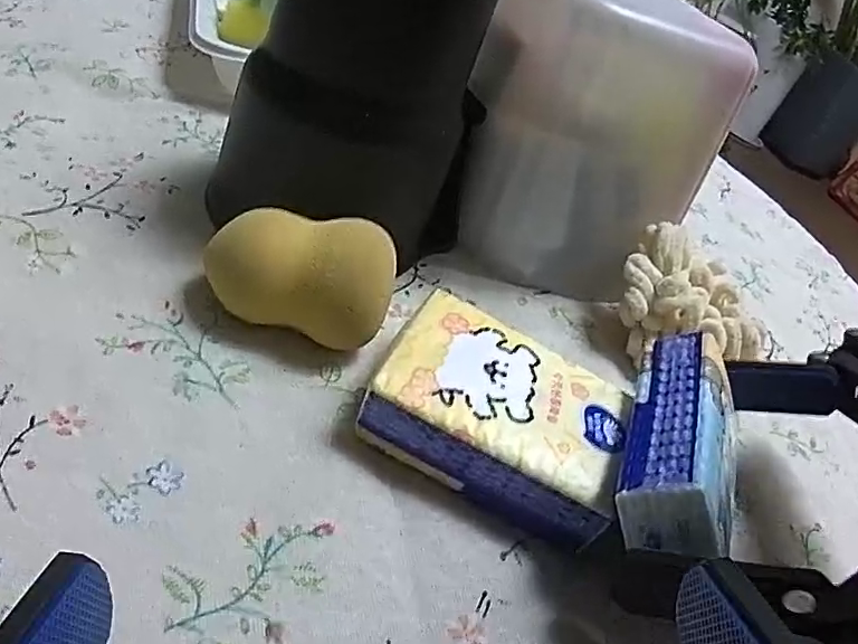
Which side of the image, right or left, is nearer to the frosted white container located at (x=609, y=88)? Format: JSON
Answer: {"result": "right"}
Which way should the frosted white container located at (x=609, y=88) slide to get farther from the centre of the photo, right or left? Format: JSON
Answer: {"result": "right"}
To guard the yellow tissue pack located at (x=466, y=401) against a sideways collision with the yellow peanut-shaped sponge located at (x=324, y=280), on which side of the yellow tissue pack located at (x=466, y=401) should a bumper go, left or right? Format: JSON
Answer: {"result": "left"}
